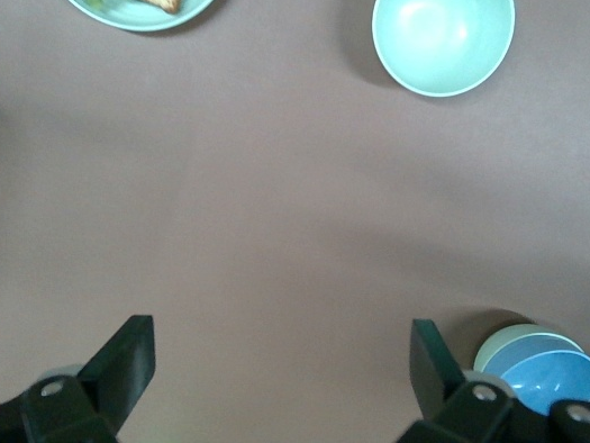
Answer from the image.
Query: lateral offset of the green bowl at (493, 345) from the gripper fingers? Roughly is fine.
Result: Right by 22 cm
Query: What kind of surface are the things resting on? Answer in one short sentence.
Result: They are on a plain, smooth greyish-beige surface.
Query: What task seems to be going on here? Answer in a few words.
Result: Possibly stacking or tidying dishes
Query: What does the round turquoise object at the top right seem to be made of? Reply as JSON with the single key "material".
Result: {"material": "plastic"}
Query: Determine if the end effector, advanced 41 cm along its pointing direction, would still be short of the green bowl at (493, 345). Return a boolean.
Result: False
